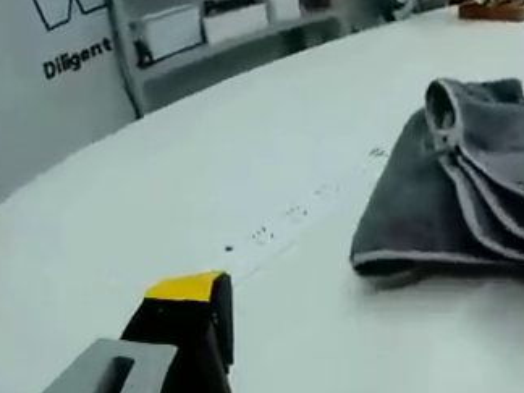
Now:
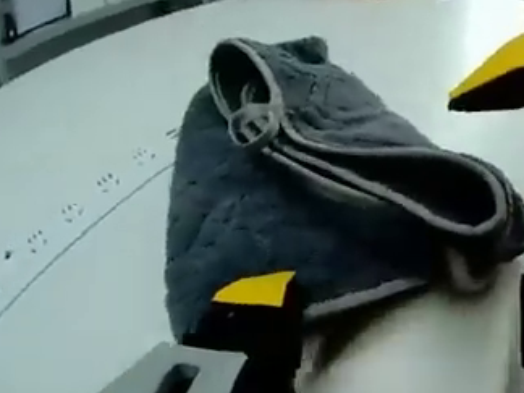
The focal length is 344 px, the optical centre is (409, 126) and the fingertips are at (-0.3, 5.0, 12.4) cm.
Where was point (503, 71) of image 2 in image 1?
out of view
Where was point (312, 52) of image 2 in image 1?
[507, 91]
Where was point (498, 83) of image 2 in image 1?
out of view
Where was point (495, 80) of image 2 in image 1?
out of view
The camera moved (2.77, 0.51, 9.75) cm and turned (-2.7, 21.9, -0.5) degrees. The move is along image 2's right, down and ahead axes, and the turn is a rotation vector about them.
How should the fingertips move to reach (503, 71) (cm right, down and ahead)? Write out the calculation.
Same point in image 1: out of view, so can't triangulate
Depth: about 14.1 cm
Right of the camera: about 4.0 cm
Down from the camera: about -2.3 cm
Offset = (right, down, depth) - fingertips = (4.0, -2.3, 14.1) - (-0.3, 5.0, 12.4) = (4.3, -7.3, 1.7) cm
Between the fingers? no
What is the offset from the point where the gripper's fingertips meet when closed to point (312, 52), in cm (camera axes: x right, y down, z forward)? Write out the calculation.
Same point in image 1: (507, 91)
Lens distortion: too large to triangulate
Depth: about 28.6 cm
Right of the camera: about -8.4 cm
Down from the camera: about -6.4 cm
Offset = (right, down, depth) - fingertips = (-8.4, -6.4, 28.6) - (-0.3, 5.0, 12.4) = (-8.1, -11.4, 16.2) cm
Between the fingers? no
